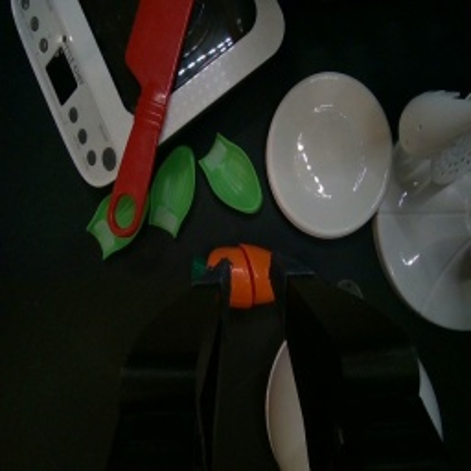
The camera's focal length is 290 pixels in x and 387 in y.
For a 200 millimeters opening, is the white round bowl narrow enough?
(A) Yes (B) No
Answer: A
Kindly provide the distance between the white tray near (98, 92) and the red utensil near (142, 107).
(A) 27 millimeters (B) 43 millimeters
Answer: B
